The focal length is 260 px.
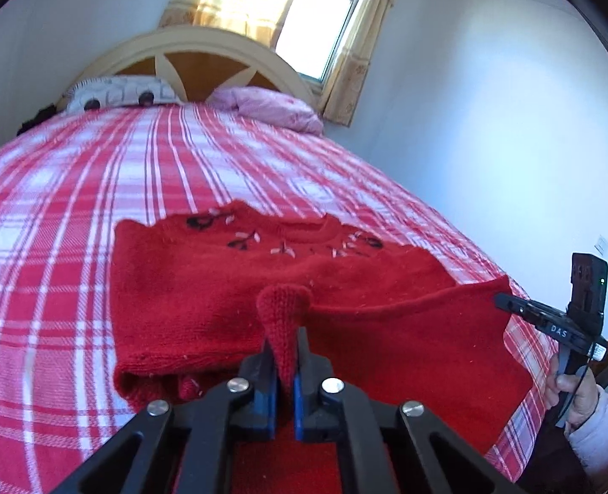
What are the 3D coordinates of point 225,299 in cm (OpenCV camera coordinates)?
(-4.7, 3.1, 14.8)

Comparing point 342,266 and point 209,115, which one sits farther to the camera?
point 209,115

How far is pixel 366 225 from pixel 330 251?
0.151m

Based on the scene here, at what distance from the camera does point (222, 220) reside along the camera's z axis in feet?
0.871

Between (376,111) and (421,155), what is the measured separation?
19.43 inches

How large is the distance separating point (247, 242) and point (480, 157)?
1823mm

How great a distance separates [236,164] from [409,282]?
1.226 ft

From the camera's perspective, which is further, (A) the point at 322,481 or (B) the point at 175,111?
(B) the point at 175,111

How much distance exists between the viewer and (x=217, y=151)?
20.44 inches

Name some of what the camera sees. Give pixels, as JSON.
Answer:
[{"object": "plaid bedspread", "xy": [61, 235]}]

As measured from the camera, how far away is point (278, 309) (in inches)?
3.84

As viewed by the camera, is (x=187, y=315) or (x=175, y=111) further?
(x=175, y=111)

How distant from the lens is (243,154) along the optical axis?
0.552m

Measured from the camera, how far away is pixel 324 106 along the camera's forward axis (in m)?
1.613

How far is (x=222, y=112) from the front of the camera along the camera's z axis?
105.6 cm

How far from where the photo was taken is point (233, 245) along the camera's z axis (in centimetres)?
24.0

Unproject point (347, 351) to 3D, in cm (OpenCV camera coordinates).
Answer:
(2.8, 6.4, 14.9)

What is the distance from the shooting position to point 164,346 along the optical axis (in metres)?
0.112
